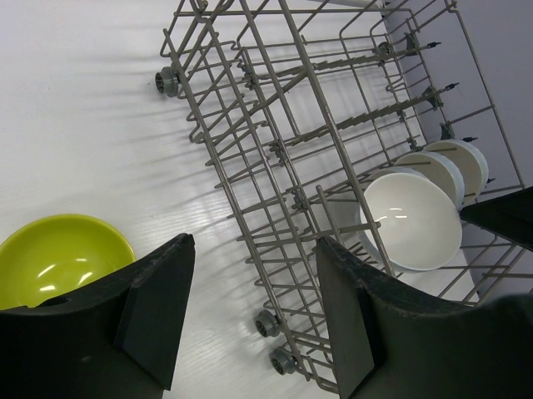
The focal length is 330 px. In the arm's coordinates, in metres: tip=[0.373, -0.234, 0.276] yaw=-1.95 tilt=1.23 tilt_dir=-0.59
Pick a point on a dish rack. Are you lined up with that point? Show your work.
Dish rack: at (258, 83)
Where the gripper would land if lowered vertically: (147, 274)
Error right in the picture ≈ 0.111 m
Error up in the picture ≈ 0.255 m
Picture right, in the arm's axes = (cos(yaw), sin(yaw)) = (cos(-1.95), sin(-1.95)) = (-0.370, -0.929)
Picture up, in the arm's axes = (-sin(yaw), cos(yaw)) = (0.929, -0.370)
Move = error right × picture right + error up × picture up = 0.111 × (-0.370, -0.929) + 0.255 × (0.929, -0.370) = (0.196, -0.197) m
Goal = tip + move = (0.373, -0.234) + (0.196, -0.197) = (0.569, -0.431) m
Length of the move = √(0.196² + (-0.197)²) = 0.278 m
Lined up (within 0.02 m)? 0.278 ≥ 0.02, so no
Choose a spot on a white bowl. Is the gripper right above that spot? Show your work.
White bowl: at (420, 232)
Where the gripper would land if lowered vertically: (147, 274)
Error right in the picture ≈ 0.267 m
Error up in the picture ≈ 0.045 m
Picture right, in the arm's axes = (cos(yaw), sin(yaw)) = (cos(-1.95), sin(-1.95)) = (-0.370, -0.929)
Picture up, in the arm's axes = (-sin(yaw), cos(yaw)) = (0.929, -0.370)
Move = error right × picture right + error up × picture up = 0.267 × (-0.370, -0.929) + 0.045 × (0.929, -0.370) = (-0.057, -0.265) m
Goal = tip + move = (0.373, -0.234) + (-0.057, -0.265) = (0.316, -0.499) m
Length of the move = √((-0.057)² + (-0.265)²) = 0.271 m
Lined up (within 0.02 m)? 0.271 ≥ 0.02, so no
